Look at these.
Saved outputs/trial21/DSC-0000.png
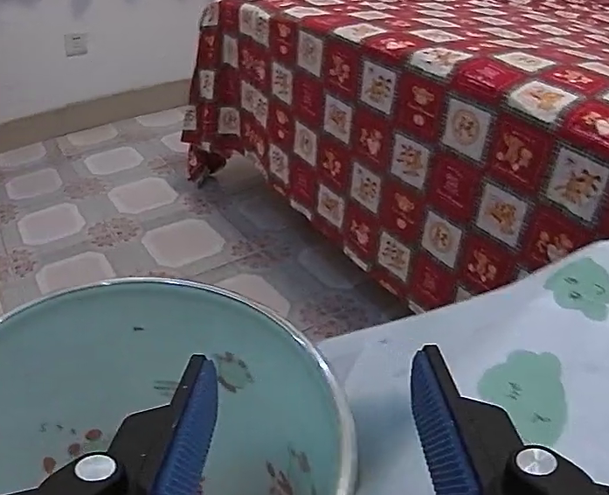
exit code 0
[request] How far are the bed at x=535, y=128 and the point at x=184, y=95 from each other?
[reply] 1844 millimetres.
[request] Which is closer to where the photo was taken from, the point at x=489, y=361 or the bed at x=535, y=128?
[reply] The point at x=489, y=361.
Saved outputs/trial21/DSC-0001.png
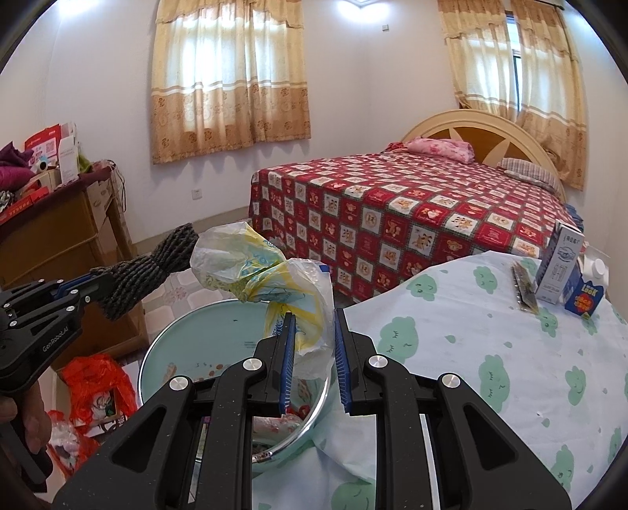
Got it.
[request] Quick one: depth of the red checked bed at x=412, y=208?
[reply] 649 millimetres.
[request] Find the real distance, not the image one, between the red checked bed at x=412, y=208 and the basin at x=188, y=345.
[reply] 643 millimetres.
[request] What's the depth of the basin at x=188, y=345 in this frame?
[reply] 296 millimetres.
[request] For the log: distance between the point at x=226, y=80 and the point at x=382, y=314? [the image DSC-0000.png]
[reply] 700 millimetres.
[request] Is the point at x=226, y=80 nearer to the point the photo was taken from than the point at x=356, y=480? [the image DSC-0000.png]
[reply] No.
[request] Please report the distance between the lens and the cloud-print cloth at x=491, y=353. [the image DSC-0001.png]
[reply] 201 millimetres.
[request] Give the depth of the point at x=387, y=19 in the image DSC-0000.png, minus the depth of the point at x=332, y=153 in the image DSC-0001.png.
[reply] -1616 millimetres.
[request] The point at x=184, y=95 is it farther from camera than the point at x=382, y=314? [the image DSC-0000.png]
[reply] Yes.
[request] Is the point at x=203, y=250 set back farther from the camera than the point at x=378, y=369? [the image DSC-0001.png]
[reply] Yes.
